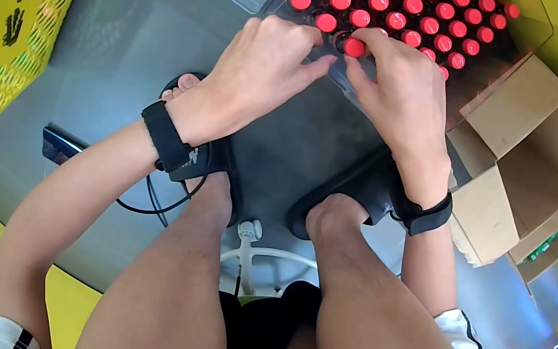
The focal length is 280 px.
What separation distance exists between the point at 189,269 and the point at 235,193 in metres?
0.274

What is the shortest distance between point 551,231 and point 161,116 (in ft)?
2.106

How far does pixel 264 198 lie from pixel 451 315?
0.389 metres

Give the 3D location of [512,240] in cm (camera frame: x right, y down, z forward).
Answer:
(37.7, 10.4, 33.7)

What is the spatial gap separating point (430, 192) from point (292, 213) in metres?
0.325

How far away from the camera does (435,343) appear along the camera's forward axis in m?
0.151

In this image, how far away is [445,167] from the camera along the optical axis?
25.1 centimetres

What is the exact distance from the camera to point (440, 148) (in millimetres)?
242

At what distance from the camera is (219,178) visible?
41.4cm

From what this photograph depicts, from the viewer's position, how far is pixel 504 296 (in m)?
1.615

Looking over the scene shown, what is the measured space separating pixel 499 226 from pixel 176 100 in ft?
1.464

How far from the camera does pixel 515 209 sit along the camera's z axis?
35.5 centimetres

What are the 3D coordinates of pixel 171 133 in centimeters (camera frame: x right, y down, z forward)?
(-9.0, -3.4, 22.4)

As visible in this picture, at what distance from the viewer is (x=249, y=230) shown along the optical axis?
21.36 inches

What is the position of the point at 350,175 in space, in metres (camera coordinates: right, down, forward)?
(0.123, 0.001, 0.481)

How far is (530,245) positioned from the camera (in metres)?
0.363

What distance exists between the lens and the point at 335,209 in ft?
1.455
